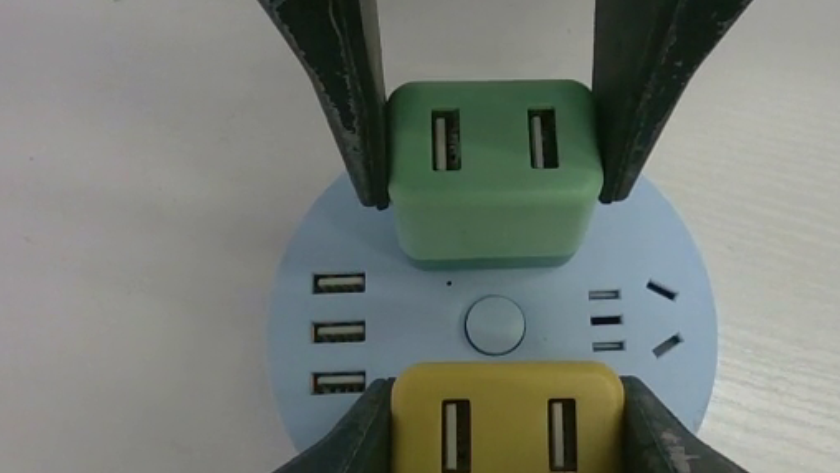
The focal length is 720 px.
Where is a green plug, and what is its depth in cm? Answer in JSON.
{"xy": [491, 169], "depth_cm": 13.0}
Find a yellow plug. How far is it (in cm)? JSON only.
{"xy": [506, 437], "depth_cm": 10.7}
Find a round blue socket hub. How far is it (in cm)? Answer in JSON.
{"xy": [672, 376], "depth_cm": 17.3}
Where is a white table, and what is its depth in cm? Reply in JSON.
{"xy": [60, 152], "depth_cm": 21.4}
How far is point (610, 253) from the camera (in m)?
0.181
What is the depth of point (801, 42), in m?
0.228
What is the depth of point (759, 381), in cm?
19.8
